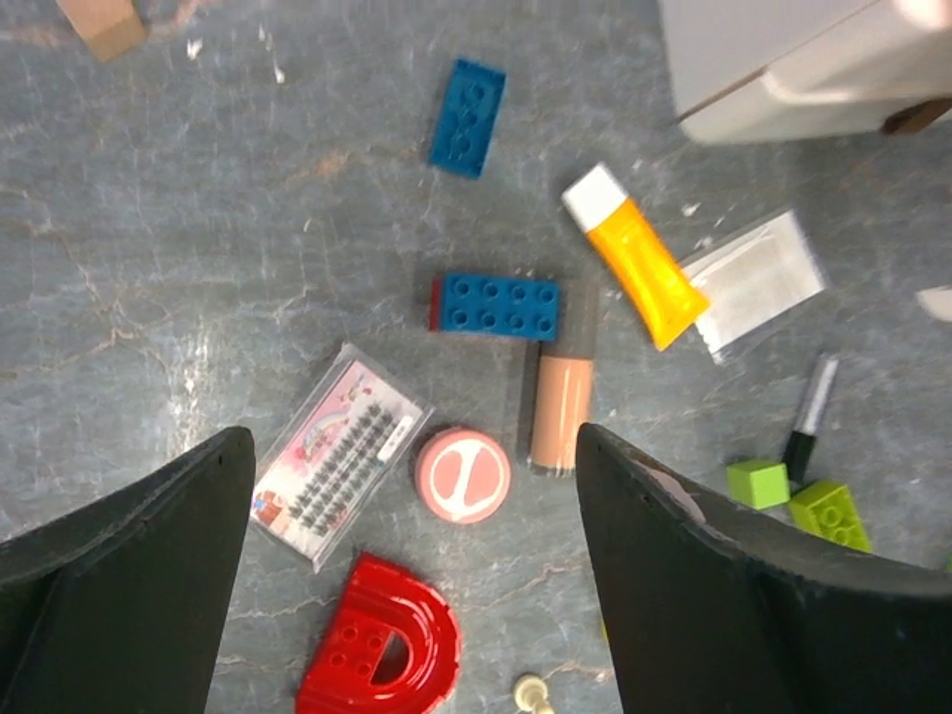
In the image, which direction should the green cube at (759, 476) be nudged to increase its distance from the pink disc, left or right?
right
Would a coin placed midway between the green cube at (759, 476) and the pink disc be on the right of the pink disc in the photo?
yes
